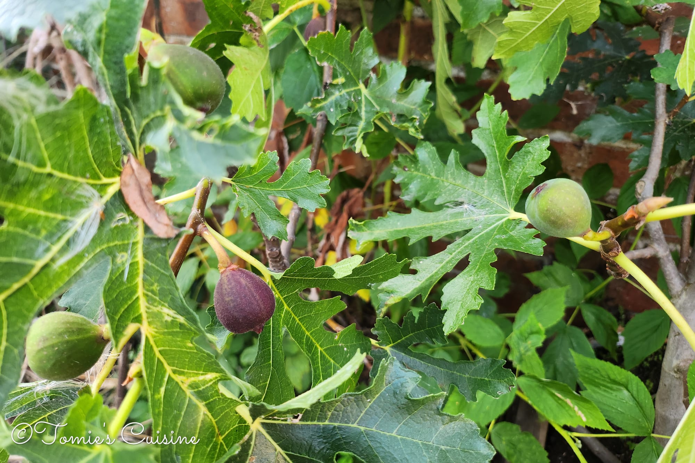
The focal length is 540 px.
How far away does the dried brown leaf at [144, 199] sit from the point where this was shot (inches)? Return JSON.
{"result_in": 10.8}

I want to know how far the thin twig at [654, 172] is from the camera. In inches, please. Return JSON.
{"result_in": 16.5}

In the actual world, the woody brown branch at [190, 225] is how far from the thin twig at [654, 172] (inches)? Return JSON.
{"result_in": 13.8}

how far away is the woody brown branch at [190, 225] from the camera in this shot
In inches, please. Return JSON.
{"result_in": 12.4}

Which sits in front relative to the camera, the purple ripening fig at [242, 300] or the leaf with pale spots at [312, 324]? Return JSON.
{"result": "purple ripening fig"}

Say which is more distant from the camera: the point at [251, 21] or the green unripe fig at [64, 345]. Return JSON.
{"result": "point at [251, 21]"}

Quick one: the point at [450, 190] nearer the lens than the point at [51, 276]? Return JSON.
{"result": false}

What depth would a depth sensor at the camera report for the point at [189, 125] (inches)? Return JSON.
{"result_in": 8.9}

